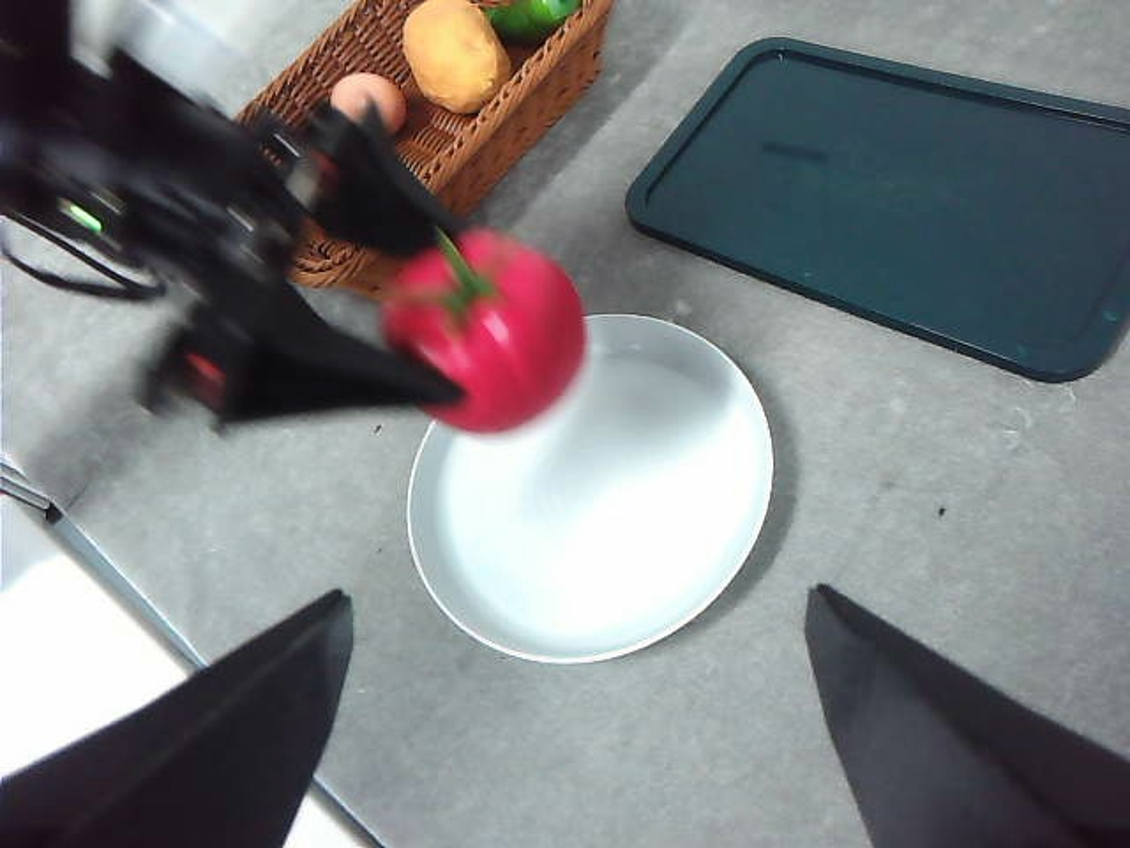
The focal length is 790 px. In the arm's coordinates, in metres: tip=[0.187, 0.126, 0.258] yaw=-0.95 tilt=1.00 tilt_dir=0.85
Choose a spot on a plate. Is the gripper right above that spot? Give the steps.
Plate: at (601, 513)
Where the gripper would land: (775, 820)
Offset right in the image ≈ -0.065 m
Offset up in the image ≈ 0.135 m
Image right, in the arm's axes = (cos(yaw), sin(yaw)) = (cos(-0.95), sin(-0.95)) = (0.582, -0.813)
Image up, in the arm's axes = (-sin(yaw), cos(yaw)) = (0.813, 0.582)
Move = offset right * image right + offset up * image up = -0.065 * (0.582, -0.813) + 0.135 * (0.813, 0.582) = (0.072, 0.131) m
Target = tip + move = (0.187, 0.126) + (0.072, 0.131) = (0.259, 0.257) m
Length of the move = sqrt(0.072^2 + 0.131^2) = 0.149 m
Lined up (within 0.02 m)? 0.149 >= 0.02, so no
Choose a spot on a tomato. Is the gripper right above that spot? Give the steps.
Tomato: at (495, 336)
Where the gripper would land: (775, 820)
Offset right in the image ≈ -0.053 m
Offset up in the image ≈ 0.123 m
Image right, in the arm's axes = (cos(yaw), sin(yaw)) = (cos(-0.95), sin(-0.95)) = (0.582, -0.813)
Image up, in the arm's axes = (-sin(yaw), cos(yaw)) = (0.813, 0.582)
Move = offset right * image right + offset up * image up = -0.053 * (0.582, -0.813) + 0.123 * (0.813, 0.582) = (0.069, 0.115) m
Target = tip + move = (0.187, 0.126) + (0.069, 0.115) = (0.256, 0.241) m
Length of the move = sqrt(0.069^2 + 0.115^2) = 0.134 m
Lined up (within 0.02 m)? 0.134 >= 0.02, so no
